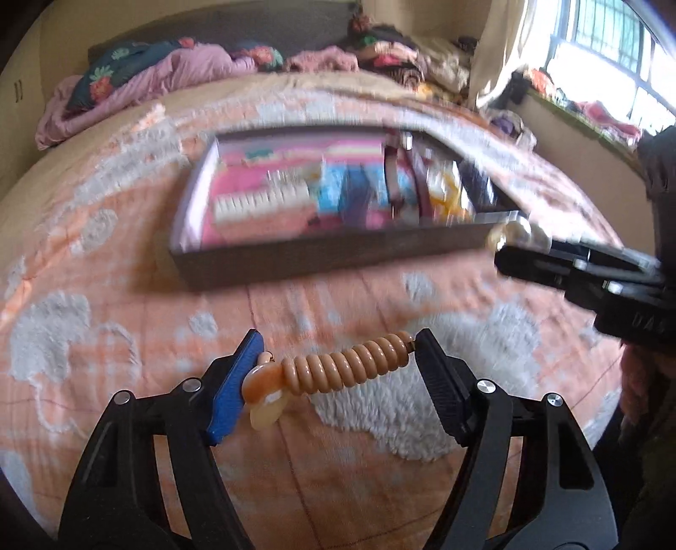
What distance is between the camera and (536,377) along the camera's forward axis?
0.451 feet

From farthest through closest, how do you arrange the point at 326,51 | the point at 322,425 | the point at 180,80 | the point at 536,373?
the point at 326,51 → the point at 180,80 → the point at 536,373 → the point at 322,425

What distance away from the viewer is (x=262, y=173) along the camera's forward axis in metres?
0.27

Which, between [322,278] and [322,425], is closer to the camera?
[322,425]

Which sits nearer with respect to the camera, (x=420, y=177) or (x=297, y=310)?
(x=297, y=310)

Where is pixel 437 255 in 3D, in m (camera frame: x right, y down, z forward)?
(0.081, -0.011, 0.201)

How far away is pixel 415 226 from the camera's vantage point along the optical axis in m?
0.17

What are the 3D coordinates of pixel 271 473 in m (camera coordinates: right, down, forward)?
(-0.032, 0.101, 0.097)

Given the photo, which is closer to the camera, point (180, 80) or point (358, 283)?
point (358, 283)

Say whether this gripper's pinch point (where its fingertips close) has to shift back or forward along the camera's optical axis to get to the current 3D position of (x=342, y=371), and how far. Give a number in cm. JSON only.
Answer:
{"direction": "back", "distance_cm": 2.4}

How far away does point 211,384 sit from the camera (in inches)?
2.86

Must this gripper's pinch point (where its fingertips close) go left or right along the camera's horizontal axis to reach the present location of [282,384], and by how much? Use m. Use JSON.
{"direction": "left", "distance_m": 0.023}

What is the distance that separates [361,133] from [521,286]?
279 millimetres

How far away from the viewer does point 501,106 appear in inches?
52.00

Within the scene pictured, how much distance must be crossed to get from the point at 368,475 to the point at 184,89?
1451 mm

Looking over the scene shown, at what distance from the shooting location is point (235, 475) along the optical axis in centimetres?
9.2

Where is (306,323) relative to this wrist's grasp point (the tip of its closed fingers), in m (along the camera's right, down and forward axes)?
(-0.018, -0.003, 0.023)

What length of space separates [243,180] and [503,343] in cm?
28.4

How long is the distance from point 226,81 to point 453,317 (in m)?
1.31

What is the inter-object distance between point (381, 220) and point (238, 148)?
215 millimetres

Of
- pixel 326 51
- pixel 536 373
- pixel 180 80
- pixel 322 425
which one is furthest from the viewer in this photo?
pixel 326 51

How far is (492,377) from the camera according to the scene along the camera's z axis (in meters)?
0.14

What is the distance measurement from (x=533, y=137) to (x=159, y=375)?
1.82 m

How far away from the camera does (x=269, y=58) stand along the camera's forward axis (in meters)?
1.03

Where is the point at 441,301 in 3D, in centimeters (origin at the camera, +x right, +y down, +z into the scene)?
(7.4, 2.2, 17.4)

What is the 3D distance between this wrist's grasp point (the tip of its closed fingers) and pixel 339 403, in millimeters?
37

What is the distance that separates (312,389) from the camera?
102 millimetres
